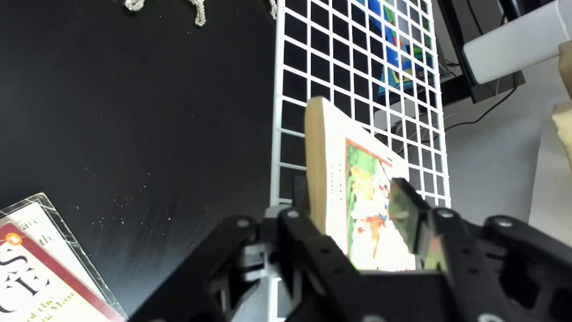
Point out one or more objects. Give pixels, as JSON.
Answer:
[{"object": "book", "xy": [368, 197]}]

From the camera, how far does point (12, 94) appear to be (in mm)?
302

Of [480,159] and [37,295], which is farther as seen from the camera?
[480,159]

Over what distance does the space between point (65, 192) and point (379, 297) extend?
0.334 m

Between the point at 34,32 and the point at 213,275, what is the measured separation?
1.180 feet

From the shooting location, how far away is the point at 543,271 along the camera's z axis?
10.2 centimetres

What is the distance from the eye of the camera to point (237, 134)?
17.65 inches

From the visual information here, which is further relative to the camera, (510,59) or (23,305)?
(510,59)

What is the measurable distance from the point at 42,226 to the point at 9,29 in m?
0.189

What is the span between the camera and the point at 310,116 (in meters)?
0.172

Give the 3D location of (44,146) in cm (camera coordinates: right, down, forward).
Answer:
(-23.0, -1.5, 31.0)

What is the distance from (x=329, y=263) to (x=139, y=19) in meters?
0.406

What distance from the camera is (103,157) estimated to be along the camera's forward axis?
0.340m

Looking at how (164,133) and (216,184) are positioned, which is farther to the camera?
(216,184)

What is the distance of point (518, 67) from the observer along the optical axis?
0.685 metres

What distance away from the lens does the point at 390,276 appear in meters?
0.094

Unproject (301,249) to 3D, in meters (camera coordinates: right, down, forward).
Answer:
(0.004, 0.026, 0.096)

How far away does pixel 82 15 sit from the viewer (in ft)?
1.153
